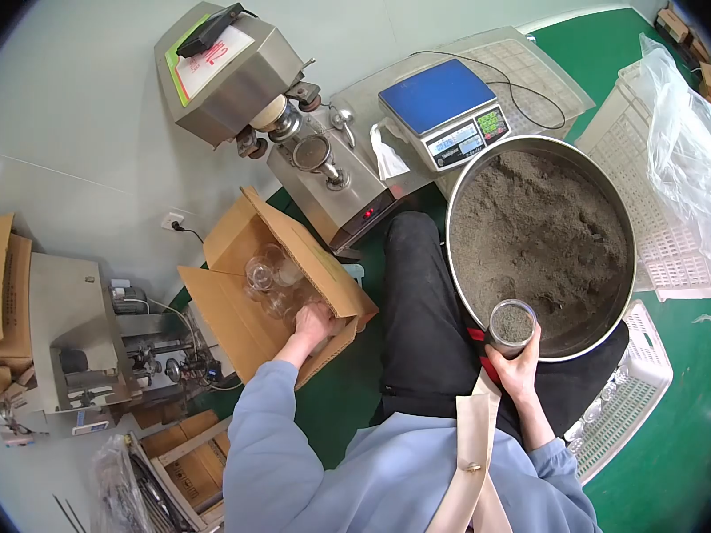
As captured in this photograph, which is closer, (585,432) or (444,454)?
(444,454)

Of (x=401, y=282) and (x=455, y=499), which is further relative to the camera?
(x=401, y=282)

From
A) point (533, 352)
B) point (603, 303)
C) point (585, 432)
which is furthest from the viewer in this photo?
point (585, 432)

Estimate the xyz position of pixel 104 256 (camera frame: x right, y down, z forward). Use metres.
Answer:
(-1.168, -0.061, 0.880)

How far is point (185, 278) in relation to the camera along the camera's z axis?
24.07 inches

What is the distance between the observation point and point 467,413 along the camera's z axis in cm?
36.6

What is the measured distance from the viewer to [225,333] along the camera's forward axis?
1.905 feet

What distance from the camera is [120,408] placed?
586 millimetres

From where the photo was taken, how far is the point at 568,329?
23.05 inches

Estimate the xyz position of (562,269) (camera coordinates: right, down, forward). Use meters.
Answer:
(0.571, 0.002, 0.604)

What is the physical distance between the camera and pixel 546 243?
63.1 centimetres

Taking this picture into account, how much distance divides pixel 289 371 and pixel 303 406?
36.32 inches

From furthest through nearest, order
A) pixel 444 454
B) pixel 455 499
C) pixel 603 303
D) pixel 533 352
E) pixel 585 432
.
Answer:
pixel 585 432 > pixel 603 303 > pixel 533 352 > pixel 444 454 > pixel 455 499

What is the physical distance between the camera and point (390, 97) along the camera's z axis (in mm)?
643

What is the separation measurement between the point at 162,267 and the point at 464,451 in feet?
4.664

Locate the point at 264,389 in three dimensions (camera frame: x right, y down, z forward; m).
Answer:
(-0.157, 0.212, 0.423)

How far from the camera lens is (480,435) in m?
0.301

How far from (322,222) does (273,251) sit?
0.668ft

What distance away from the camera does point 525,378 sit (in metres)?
0.380

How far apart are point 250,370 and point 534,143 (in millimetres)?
900

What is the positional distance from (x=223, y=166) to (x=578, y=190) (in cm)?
123.9

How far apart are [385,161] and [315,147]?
208 millimetres

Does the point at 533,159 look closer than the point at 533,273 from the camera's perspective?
Yes
